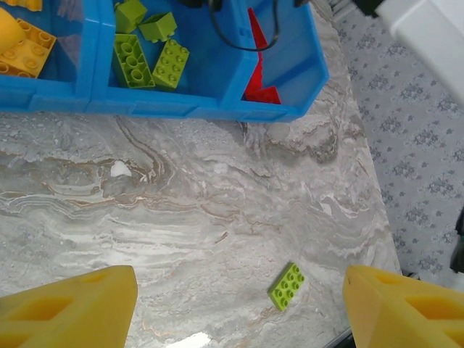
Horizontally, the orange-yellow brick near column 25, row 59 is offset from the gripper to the left.
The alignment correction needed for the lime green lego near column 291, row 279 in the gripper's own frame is 75 millimeters to the right and 238 millimeters down.
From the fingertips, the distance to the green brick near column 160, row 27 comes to 332 millimeters.
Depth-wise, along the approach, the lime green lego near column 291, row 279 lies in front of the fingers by 233 millimeters.
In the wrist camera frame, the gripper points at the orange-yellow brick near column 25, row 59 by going up.
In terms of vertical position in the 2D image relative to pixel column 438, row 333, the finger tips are further up.
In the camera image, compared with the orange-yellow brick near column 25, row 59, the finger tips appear lower.
